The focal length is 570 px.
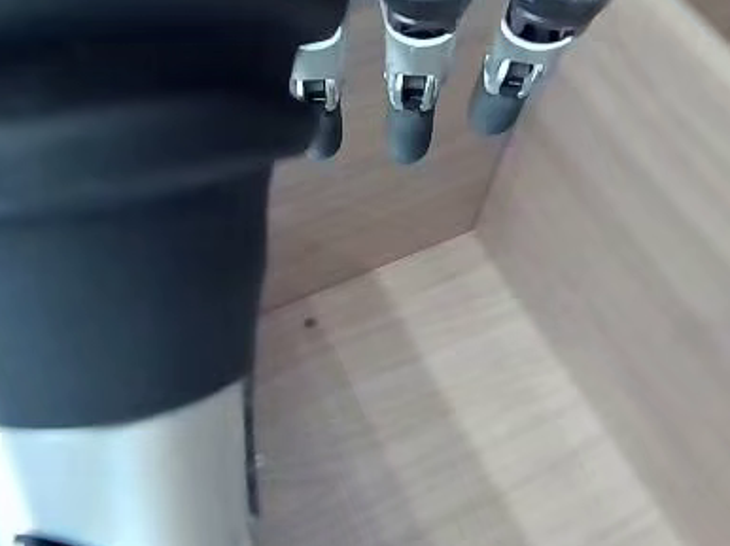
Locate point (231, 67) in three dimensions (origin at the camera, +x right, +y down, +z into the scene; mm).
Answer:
(-14, -22, 61)

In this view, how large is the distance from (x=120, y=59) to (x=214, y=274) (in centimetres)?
2.7

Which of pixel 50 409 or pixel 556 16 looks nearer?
pixel 50 409

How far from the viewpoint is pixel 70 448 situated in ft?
0.216

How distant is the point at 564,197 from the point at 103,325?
474 mm

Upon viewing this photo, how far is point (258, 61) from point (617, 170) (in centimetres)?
41.6

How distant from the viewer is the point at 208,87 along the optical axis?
0.062m

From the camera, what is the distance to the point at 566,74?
434 mm

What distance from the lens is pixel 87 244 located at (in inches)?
2.39

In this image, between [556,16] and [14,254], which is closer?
[14,254]

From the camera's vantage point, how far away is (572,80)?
1.418 feet

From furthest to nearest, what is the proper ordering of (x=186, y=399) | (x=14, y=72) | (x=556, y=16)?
(x=556, y=16)
(x=186, y=399)
(x=14, y=72)

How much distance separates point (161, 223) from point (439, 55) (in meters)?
0.128

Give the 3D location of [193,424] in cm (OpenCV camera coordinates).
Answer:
(-2.1, 1.9, 6.9)

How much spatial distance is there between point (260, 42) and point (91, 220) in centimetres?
2.7

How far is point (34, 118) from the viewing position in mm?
49

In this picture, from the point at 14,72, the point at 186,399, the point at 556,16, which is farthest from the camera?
the point at 556,16

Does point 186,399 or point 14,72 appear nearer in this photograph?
point 14,72

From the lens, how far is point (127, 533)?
6.3cm

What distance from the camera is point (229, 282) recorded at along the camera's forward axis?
0.071 meters

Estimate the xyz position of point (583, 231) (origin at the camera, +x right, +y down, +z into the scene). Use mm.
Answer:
(179, -34, 488)

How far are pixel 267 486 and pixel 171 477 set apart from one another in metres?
0.478

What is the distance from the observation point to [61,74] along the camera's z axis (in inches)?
1.90
